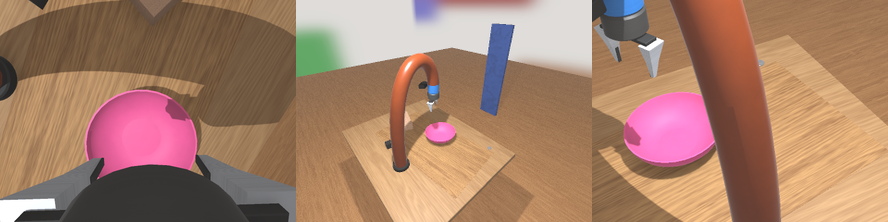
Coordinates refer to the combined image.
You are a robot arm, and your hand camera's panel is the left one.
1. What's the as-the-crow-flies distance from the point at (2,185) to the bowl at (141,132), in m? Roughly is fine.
Straight line: 0.31 meters.
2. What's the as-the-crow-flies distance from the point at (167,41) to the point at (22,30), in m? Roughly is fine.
Straight line: 0.27 meters.
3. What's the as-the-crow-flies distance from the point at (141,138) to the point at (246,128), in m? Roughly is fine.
Straight line: 0.22 meters.
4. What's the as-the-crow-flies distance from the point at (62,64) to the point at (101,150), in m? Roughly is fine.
Straight line: 0.18 meters.
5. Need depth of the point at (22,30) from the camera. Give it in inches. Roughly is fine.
Approximately 13 inches.
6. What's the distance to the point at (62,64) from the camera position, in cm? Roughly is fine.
The point at (62,64) sits about 33 centimeters away.
